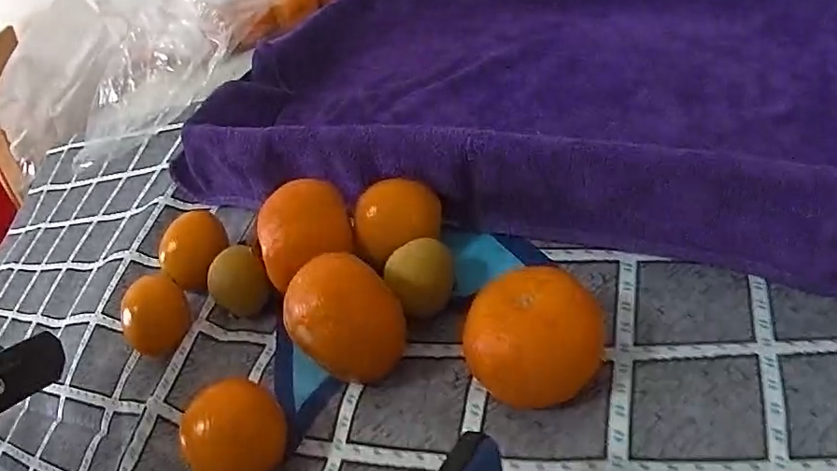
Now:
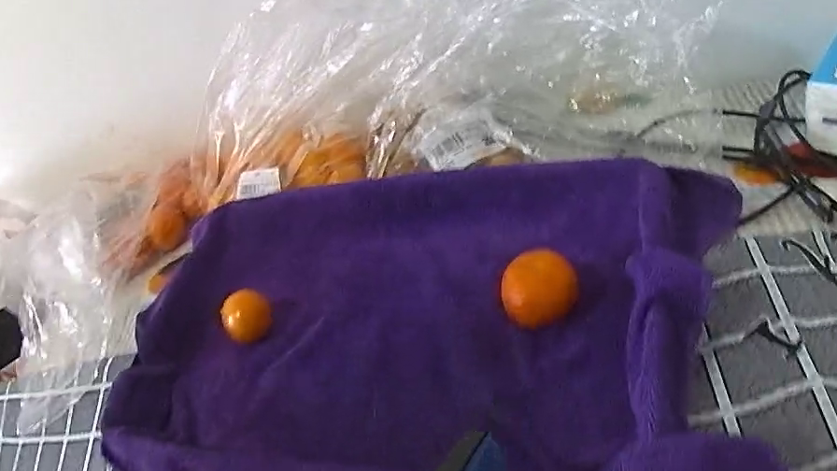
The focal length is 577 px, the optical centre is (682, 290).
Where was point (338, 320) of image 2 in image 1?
[502, 63]
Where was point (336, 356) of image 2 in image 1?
[496, 87]
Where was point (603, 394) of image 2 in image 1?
[815, 147]
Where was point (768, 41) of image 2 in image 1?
out of view
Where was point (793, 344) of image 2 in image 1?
out of view
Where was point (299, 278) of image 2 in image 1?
[456, 35]
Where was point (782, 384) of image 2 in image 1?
out of view
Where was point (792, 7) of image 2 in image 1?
out of view
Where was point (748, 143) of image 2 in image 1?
out of view
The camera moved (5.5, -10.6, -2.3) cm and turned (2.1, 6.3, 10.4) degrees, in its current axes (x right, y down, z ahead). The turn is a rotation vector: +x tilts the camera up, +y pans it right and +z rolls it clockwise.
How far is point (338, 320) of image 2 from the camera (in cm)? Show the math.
In image 1: (502, 63)
Lens distortion: too large to triangulate
Depth by eye ≈ 29.3 cm
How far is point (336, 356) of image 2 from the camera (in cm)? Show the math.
In image 1: (496, 87)
Lens distortion: too large to triangulate
Depth by eye ≈ 27.4 cm
